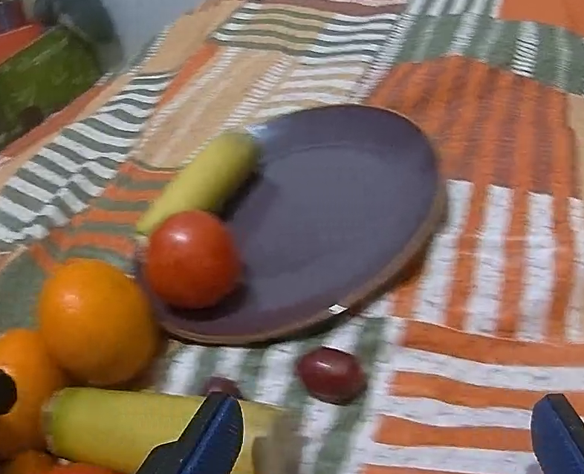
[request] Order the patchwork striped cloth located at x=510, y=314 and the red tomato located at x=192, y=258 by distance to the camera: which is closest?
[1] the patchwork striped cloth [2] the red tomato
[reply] [1]
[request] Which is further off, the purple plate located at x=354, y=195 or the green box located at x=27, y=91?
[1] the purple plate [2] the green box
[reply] [2]
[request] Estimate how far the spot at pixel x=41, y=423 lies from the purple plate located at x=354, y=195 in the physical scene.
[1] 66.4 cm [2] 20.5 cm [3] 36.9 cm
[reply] [2]
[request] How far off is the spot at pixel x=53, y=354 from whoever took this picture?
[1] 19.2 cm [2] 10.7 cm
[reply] [1]
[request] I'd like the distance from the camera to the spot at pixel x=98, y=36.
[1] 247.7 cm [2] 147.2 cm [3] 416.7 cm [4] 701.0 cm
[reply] [2]
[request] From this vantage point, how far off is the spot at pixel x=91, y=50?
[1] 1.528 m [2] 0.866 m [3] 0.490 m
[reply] [1]
